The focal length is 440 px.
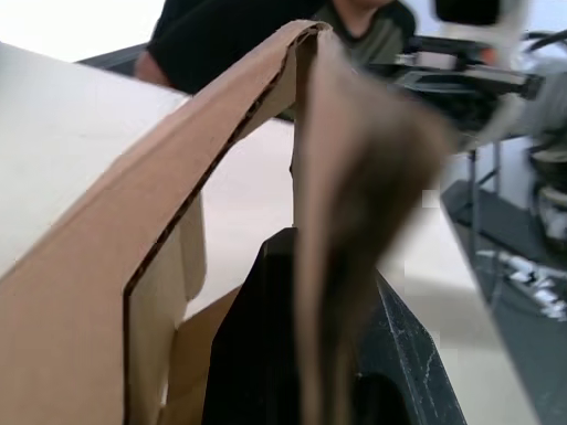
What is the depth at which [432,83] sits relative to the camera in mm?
240

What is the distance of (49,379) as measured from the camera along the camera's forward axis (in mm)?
55

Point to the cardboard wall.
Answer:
(334, 273)

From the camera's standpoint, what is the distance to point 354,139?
8.1 cm

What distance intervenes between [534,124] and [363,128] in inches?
10.44

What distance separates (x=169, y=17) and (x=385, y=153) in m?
0.904

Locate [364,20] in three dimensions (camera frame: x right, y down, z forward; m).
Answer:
(0.162, -0.388, 0.882)

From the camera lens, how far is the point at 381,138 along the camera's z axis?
0.082 metres

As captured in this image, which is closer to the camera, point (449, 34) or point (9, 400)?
point (9, 400)

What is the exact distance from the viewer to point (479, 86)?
0.235 meters

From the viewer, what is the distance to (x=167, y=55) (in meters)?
0.830

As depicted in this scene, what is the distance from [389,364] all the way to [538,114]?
0.288m

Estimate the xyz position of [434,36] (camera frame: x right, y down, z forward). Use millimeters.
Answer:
(85, -99, 248)

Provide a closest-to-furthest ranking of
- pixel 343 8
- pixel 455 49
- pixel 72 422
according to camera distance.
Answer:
pixel 72 422
pixel 455 49
pixel 343 8

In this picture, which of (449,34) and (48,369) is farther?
(449,34)

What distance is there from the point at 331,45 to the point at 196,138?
3.8 cm

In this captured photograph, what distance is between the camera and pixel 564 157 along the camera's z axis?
316 millimetres

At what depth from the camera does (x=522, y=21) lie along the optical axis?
23.0 centimetres
